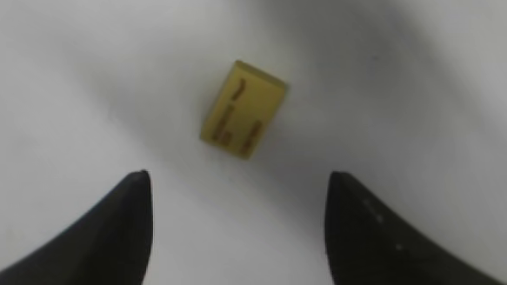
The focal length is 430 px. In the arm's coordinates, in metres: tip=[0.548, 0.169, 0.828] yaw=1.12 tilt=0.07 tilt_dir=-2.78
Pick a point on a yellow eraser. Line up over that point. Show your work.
Yellow eraser: at (247, 104)
Going straight down, the gripper lands at: (241, 130)
Offset right in the image ≈ 0.002 m
Offset up in the image ≈ 0.010 m
Image right, in the arm's axes = (cos(yaw), sin(yaw)) = (cos(1.12), sin(1.12)) = (0.436, 0.900)
Image up, in the arm's axes = (-sin(yaw), cos(yaw)) = (-0.900, 0.436)
Move = offset right · image right + offset up · image up = 0.002 · (0.436, 0.900) + 0.010 · (-0.900, 0.436) = (-0.008, 0.006) m
Goal = tip + move = (0.548, 0.169) + (-0.008, 0.006) = (0.540, 0.175) m
Length of the move = √((-0.008)² + 0.006²) = 0.010 m
Already lined up (within 0.02 m)? 0.010 < 0.02, so yes
